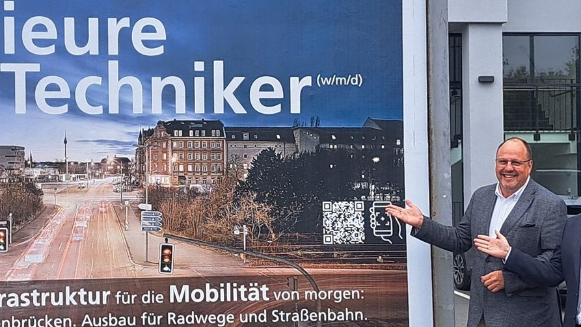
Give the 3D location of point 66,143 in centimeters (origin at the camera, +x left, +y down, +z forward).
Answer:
(122, -11, 535)

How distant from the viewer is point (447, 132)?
5.79 metres

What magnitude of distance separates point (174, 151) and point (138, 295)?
0.81 m

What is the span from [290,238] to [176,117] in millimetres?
924

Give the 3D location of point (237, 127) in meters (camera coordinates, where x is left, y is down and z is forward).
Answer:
(0.30, -0.20, 5.57)

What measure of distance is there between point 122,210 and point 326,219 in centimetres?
115

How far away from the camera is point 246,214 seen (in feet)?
18.3

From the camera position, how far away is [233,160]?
5.56 meters

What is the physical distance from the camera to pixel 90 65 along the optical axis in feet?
17.7

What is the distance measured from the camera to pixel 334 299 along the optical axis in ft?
18.6

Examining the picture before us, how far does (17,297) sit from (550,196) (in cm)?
290

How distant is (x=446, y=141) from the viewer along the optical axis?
585 centimetres

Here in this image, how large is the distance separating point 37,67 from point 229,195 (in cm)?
127

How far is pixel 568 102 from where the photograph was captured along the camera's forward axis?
2649cm

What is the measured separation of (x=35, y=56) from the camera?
5327 millimetres

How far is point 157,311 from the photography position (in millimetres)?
5412

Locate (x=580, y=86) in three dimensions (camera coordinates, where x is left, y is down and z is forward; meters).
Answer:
(-7.27, -1.93, 26.57)

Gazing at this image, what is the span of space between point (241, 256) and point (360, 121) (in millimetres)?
1020
